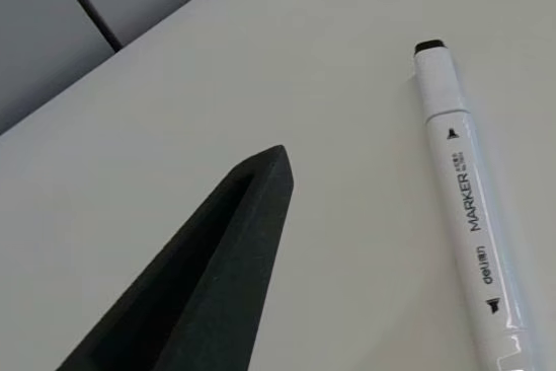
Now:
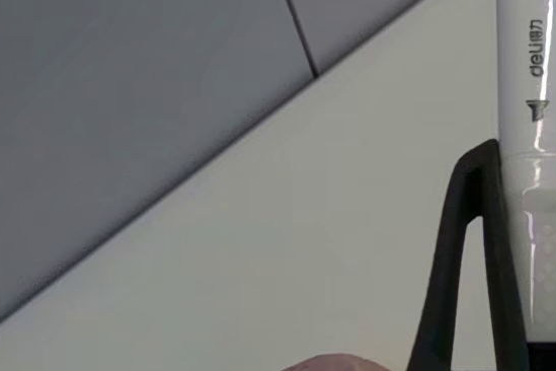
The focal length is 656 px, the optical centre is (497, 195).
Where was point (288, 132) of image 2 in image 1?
[54, 140]
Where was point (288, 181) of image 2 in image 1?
[41, 221]
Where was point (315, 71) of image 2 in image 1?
[111, 45]
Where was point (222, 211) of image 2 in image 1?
out of view
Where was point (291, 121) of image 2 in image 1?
[62, 122]
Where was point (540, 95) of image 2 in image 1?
moved
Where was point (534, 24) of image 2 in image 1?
moved
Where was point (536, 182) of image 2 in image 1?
moved
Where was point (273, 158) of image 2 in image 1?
[25, 183]
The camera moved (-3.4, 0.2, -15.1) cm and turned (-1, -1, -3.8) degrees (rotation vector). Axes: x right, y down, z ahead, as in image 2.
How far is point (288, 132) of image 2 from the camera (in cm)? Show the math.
Same point in image 1: (54, 140)
Lens distortion: small
Corrected for the turn = (54, 140) rotated by (1, 1, 3.8) degrees = (75, 101)
Disparity in x = 75 - 288 = -213 px
Pixels from centre = 75 - 497 = -422 px
Depth = (focal length × move right - pixels from centre × move ahead) / disparity = (656 × (-3.4) - (-422) × (-15.1)) / (-213) = (-2230.4 - 6372.2) / (-213) = -8602.6 / (-213) = 40.4 cm
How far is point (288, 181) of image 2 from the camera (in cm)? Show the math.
Same point in image 1: (41, 221)
Lens distortion: small
Corrected for the turn = (41, 221) rotated by (1, 1, 3.8) degrees = (58, 180)
Disparity in x = 58 - 288 = -230 px
Pixels from centre = 58 - 497 = -439 px
Depth = (focal length × move right - pixels from centre × move ahead) / disparity = (656 × (-3.4) - (-439) × (-15.1)) / (-230) = (-2230.4 - 6628.9) / (-230) = -8859.3 / (-230) = 38.5 cm
